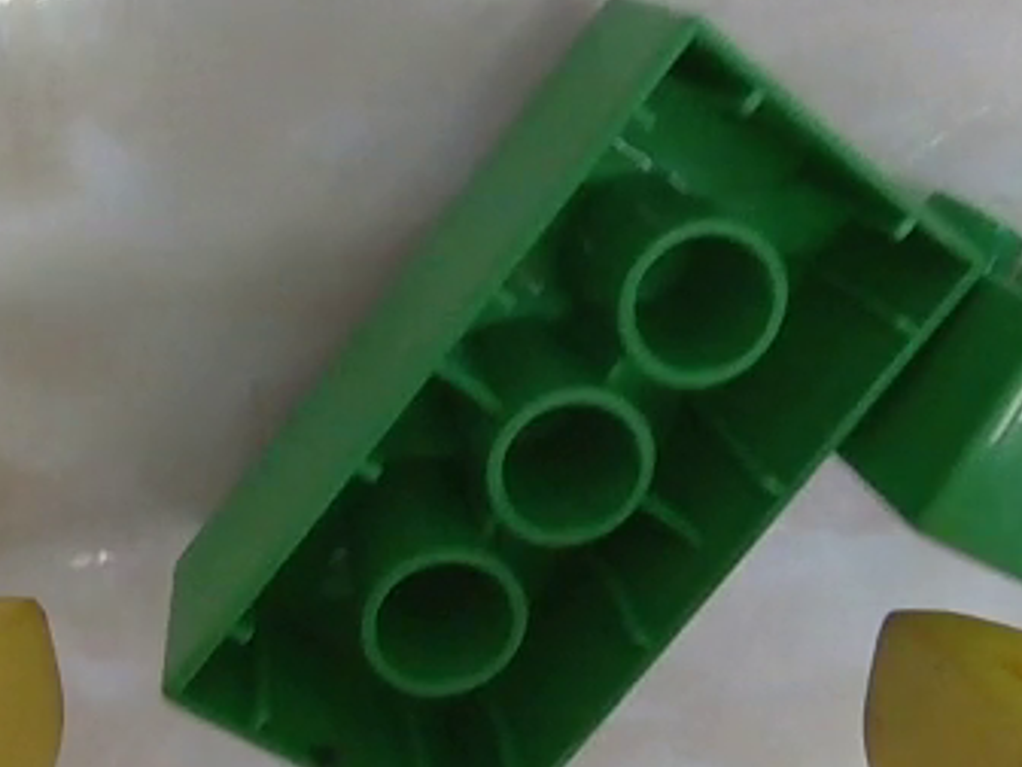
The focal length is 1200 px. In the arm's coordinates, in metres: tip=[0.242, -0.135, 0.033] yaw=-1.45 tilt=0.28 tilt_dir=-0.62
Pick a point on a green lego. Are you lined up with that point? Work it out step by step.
Green lego: pixel (673, 287)
Where the gripper would land: (461, 655)
Error right in the image ≈ 0.018 m
Error up in the image ≈ 0.028 m
Image right, in the arm's axes = (cos(yaw), sin(yaw)) = (cos(-1.45), sin(-1.45)) = (0.121, -0.993)
Image up, in the arm's axes = (-sin(yaw), cos(yaw)) = (0.993, 0.121)
Move = error right · image right + error up · image up = 0.018 · (0.121, -0.993) + 0.028 · (0.993, 0.121) = (0.030, -0.014) m
Goal = tip + move = (0.242, -0.135) + (0.030, -0.014) = (0.272, -0.149) m
Distance to move = √(0.030² + (-0.014)²) = 0.033 m
Lined up (within 0.02 m)? 0.033 ≥ 0.02, so no
